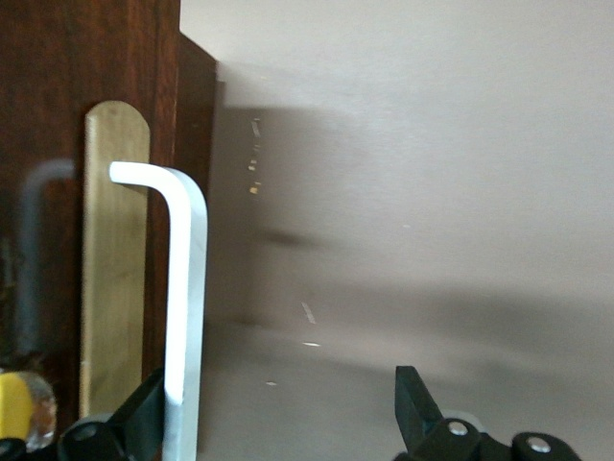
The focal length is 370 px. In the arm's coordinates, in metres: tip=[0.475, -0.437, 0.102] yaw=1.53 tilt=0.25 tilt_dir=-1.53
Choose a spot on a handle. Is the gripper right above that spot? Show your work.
Handle: at (184, 318)
Spot straight below the gripper: (333, 303)
Offset right in the image ≈ -0.024 m
Offset up in the image ≈ 0.038 m (measured in the arm's xy plane; from this camera angle, the point appears below the landing spot)
Image right, in the arm's axes = (cos(yaw), sin(yaw)) = (cos(1.53), sin(1.53)) = (0.041, 0.999)
Image up, in the arm's axes = (-sin(yaw), cos(yaw)) = (-0.999, 0.041)
Move = offset right * image right + offset up * image up = -0.024 * (0.041, 0.999) + 0.038 * (-0.999, 0.041) = (-0.039, -0.022) m
Goal = tip + move = (0.475, -0.437) + (-0.039, -0.022) = (0.436, -0.459) m
Length of the move = sqrt((-0.039)^2 + (-0.022)^2) = 0.045 m
Lined up (within 0.02 m)? 0.045 >= 0.02, so no
